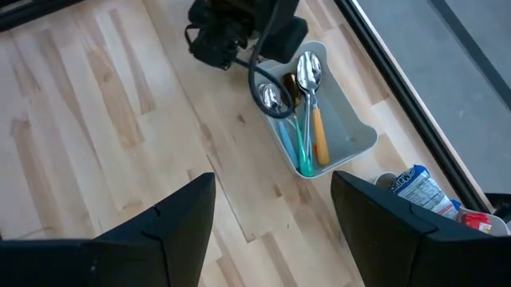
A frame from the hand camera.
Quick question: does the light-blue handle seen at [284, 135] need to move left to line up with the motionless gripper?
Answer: Yes.
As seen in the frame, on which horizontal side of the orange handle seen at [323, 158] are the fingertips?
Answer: Left.
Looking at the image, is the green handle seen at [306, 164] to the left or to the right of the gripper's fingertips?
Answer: Right.
